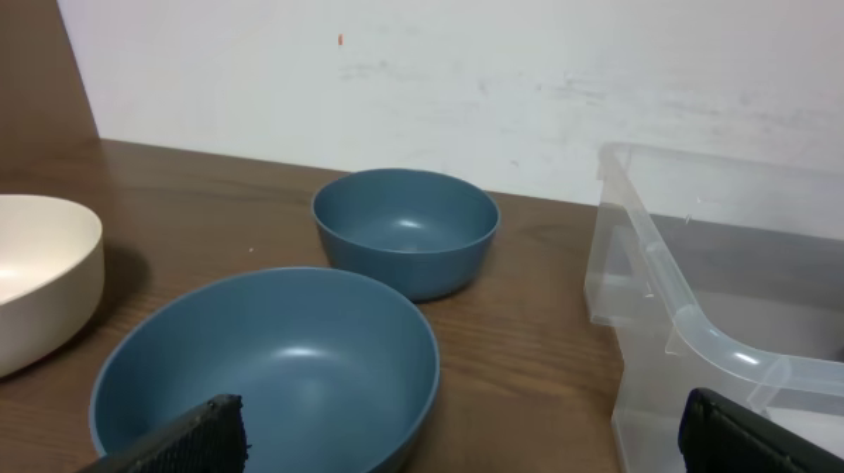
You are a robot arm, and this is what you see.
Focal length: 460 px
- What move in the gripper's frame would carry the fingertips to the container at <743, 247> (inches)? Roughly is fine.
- Right by 11 inches, down by 4 inches and forward by 12 inches
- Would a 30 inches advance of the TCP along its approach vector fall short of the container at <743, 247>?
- No
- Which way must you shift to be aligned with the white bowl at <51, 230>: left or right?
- Left
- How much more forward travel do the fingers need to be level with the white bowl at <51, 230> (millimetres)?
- 248 millimetres
